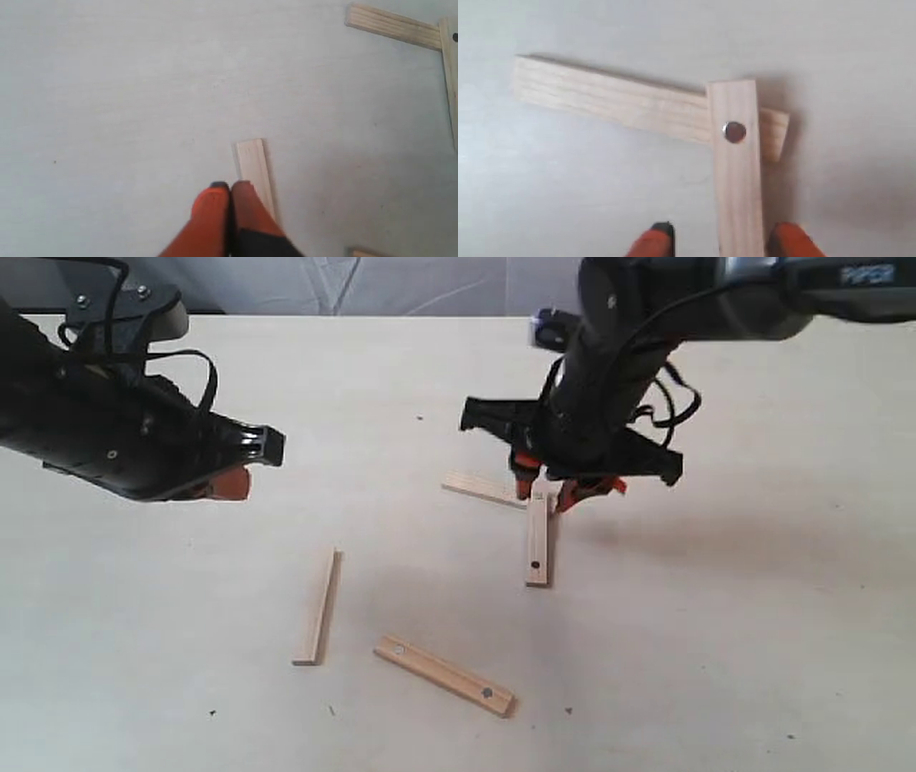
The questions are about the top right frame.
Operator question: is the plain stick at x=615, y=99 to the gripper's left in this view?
yes
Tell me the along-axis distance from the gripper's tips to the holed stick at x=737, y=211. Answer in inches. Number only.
1.0
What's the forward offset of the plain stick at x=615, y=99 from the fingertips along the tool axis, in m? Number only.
0.053
